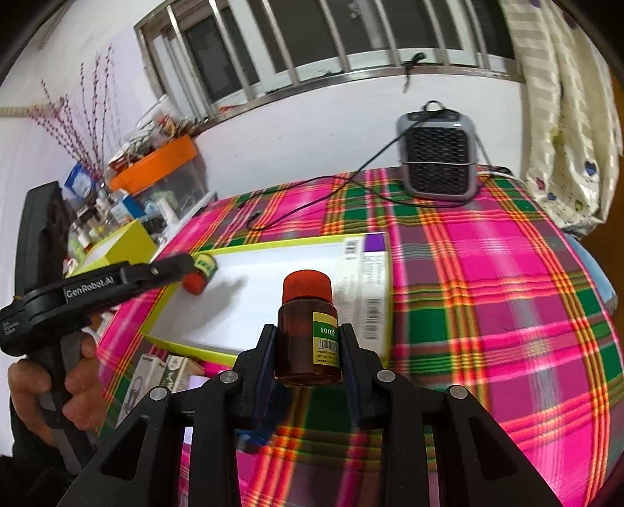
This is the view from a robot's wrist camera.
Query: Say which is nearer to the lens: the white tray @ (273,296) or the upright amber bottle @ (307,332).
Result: upright amber bottle
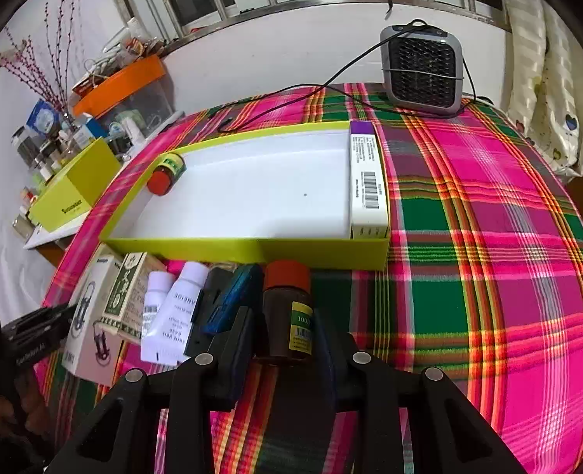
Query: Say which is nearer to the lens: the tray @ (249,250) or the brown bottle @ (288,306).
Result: brown bottle
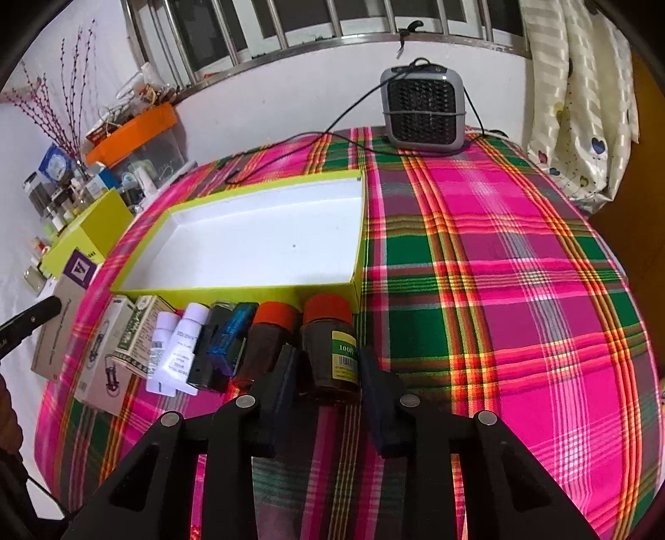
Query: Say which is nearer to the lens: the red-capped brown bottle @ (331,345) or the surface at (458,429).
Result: surface at (458,429)
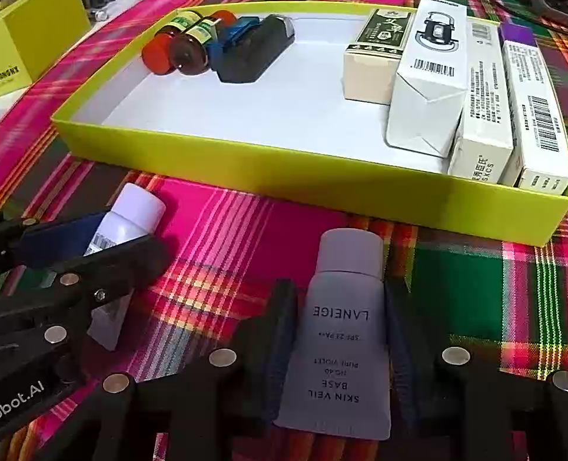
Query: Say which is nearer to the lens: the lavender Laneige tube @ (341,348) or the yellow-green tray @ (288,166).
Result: lavender Laneige tube
